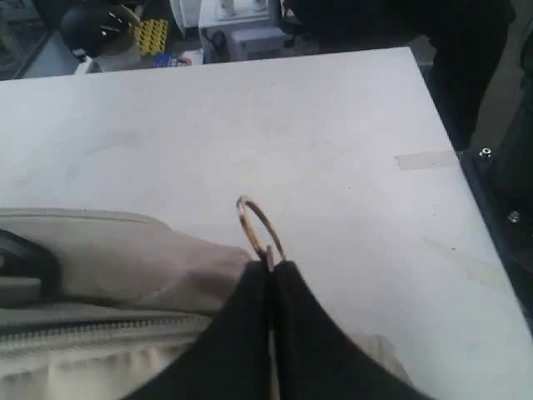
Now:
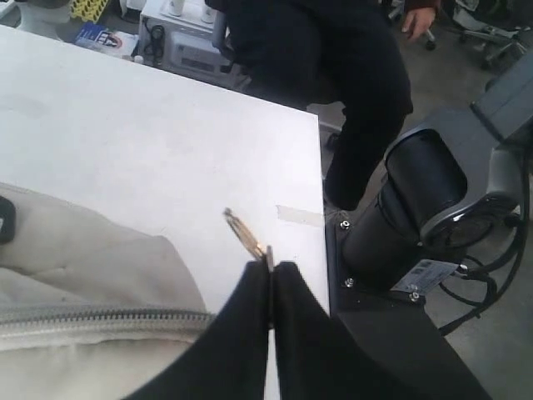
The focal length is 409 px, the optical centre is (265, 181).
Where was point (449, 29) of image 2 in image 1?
out of view
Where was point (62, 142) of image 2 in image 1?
[162, 160]
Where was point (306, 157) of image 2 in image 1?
[411, 95]
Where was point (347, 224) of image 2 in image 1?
[489, 151]
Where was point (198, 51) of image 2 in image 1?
[260, 41]
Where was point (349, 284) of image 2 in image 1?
[514, 219]
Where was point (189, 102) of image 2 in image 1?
[267, 82]
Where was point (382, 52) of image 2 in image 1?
out of view
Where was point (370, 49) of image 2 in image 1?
out of view
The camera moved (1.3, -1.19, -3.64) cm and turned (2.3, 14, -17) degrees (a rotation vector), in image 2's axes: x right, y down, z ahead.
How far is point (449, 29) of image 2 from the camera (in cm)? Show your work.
In image 1: out of view, so can't triangulate
Depth by eye ≈ 319.9 cm
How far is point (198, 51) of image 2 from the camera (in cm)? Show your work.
In image 1: (260, 41)
Lens distortion: small
With the camera's turn undone = (260, 41) rotated by (-2.3, -14, 17) degrees = (200, 46)
Disparity in y = 46 − 51 = -5 px, too small to triangulate
Depth by eye ≈ 202.0 cm
